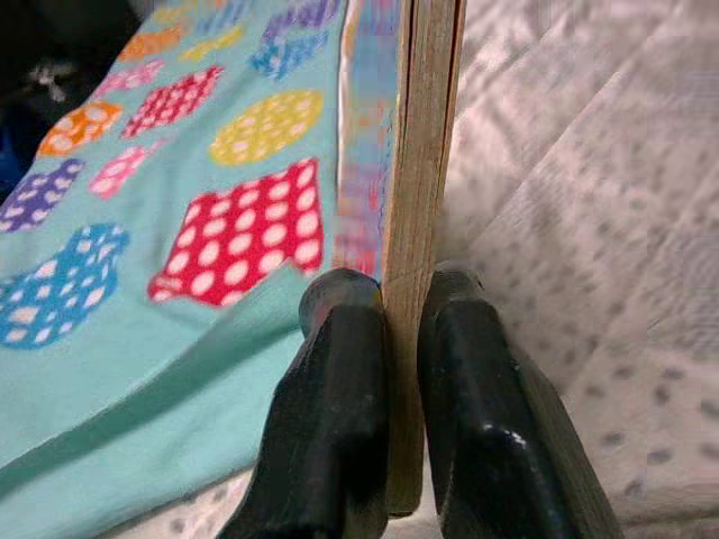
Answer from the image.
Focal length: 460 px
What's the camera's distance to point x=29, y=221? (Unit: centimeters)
51.5 cm.
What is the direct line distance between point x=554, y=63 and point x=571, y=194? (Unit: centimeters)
18.7 cm.
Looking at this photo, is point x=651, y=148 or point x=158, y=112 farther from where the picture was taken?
Point x=158, y=112.
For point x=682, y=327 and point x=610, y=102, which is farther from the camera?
Point x=610, y=102.
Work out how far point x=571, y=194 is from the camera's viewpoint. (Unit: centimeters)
30.1 cm.
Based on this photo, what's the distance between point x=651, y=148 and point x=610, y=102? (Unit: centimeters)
6.7 cm.
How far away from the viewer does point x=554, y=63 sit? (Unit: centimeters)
41.7 cm.
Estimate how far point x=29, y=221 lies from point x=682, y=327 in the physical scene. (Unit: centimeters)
61.4 cm.
